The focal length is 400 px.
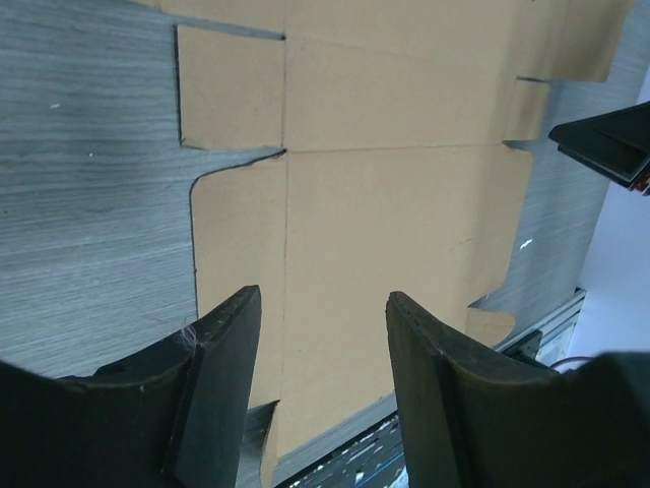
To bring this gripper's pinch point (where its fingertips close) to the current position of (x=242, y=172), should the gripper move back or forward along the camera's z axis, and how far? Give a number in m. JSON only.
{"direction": "forward", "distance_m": 0.068}

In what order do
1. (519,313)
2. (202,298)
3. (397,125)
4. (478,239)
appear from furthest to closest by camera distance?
(519,313) > (478,239) > (397,125) > (202,298)

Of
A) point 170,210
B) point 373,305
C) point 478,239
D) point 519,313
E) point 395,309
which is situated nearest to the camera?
point 395,309

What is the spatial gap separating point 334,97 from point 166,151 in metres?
0.11

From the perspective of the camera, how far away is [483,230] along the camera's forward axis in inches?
16.53

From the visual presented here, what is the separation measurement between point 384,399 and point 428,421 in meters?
0.33

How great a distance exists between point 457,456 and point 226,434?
5.9 centimetres

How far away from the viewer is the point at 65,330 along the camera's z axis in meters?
0.18

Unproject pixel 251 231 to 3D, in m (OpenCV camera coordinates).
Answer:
(-0.043, -0.008, 0.233)

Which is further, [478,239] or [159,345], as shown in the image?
[478,239]

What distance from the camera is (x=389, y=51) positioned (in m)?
0.26

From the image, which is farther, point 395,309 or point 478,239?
point 478,239

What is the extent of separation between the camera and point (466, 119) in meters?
0.34

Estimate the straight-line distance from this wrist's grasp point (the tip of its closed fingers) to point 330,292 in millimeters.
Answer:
146

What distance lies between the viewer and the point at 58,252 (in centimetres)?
17.2

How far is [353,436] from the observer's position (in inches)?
15.13

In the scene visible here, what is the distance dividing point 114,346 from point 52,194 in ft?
0.27

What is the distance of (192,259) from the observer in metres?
0.21

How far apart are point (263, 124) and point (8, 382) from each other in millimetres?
196

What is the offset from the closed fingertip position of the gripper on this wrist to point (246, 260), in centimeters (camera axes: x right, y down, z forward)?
(-4.5, -0.8, 8.8)

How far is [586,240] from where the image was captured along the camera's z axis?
67.9 cm

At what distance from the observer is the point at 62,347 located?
18.5 cm

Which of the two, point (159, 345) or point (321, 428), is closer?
point (159, 345)

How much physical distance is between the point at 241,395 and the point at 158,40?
0.15 meters

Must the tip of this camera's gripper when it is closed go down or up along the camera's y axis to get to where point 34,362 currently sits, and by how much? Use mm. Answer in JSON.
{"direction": "down", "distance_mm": 36}

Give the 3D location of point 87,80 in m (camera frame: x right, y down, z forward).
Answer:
(-0.096, -0.067, 0.160)

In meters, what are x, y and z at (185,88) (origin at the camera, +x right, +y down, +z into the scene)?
(-0.065, -0.073, 0.184)
